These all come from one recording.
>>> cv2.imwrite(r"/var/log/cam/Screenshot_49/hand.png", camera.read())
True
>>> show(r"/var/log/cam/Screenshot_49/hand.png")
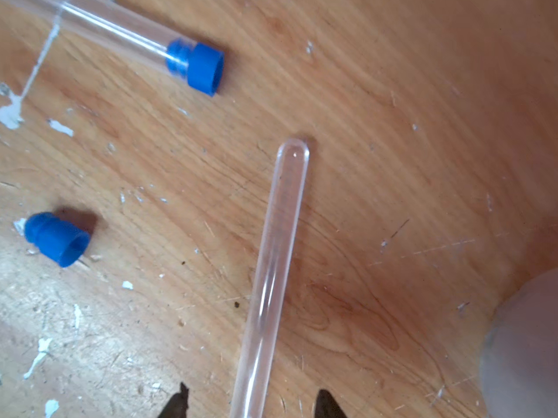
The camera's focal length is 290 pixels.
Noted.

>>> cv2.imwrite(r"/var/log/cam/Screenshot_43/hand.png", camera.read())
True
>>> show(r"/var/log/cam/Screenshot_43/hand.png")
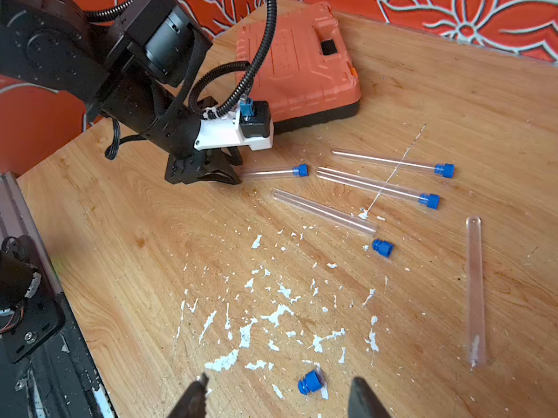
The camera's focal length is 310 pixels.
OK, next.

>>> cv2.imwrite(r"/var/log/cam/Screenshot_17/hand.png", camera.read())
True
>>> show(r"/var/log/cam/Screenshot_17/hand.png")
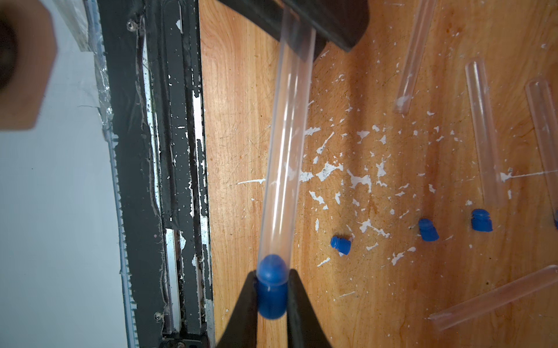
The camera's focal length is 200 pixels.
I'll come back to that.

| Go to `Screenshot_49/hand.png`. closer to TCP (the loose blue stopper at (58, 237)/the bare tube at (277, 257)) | The bare tube |
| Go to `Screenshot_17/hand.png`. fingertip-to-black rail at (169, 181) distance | 21.1 cm |
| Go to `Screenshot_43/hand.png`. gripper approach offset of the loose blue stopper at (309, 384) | 13.6 cm |
